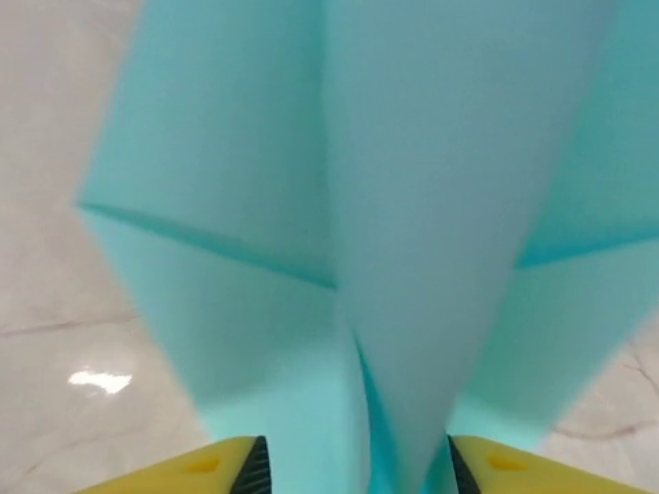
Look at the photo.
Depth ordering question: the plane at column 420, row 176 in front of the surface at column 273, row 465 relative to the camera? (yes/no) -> Yes.
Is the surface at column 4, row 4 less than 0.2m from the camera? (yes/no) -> Yes.
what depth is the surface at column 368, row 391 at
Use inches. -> About 4.4in.
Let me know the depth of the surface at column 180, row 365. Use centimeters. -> About 11.7cm.
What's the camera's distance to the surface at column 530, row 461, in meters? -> About 0.076m.
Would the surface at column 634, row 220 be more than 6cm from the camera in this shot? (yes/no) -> Yes.
